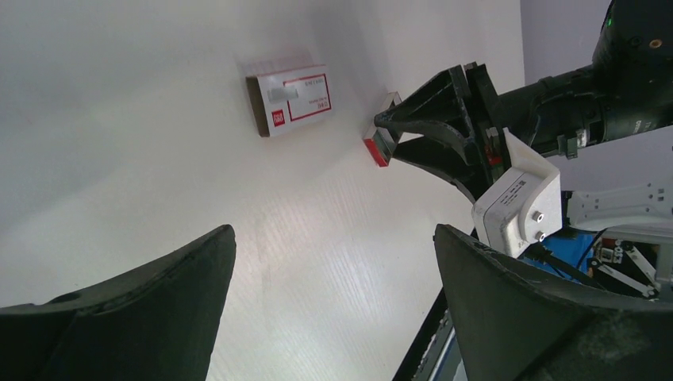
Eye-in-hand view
Where along the depth axis is the small box near (290, 98), counting from the camera (centimetres)? 23.2
How much do the fingers need to go left or right to get in line with the small box near (290, 98) (centimetres)? 3.0 to the left
